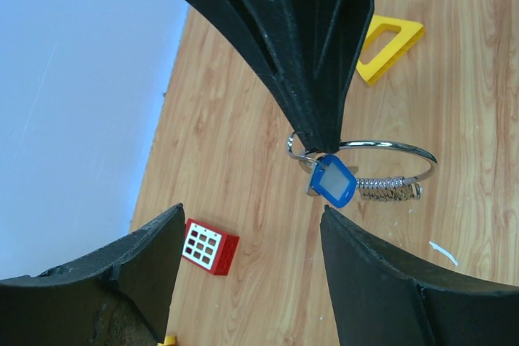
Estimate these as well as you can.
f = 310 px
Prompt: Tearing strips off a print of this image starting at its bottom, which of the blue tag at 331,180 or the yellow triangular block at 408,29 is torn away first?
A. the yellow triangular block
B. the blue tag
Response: B

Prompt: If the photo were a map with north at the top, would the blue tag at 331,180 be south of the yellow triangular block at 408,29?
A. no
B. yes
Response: B

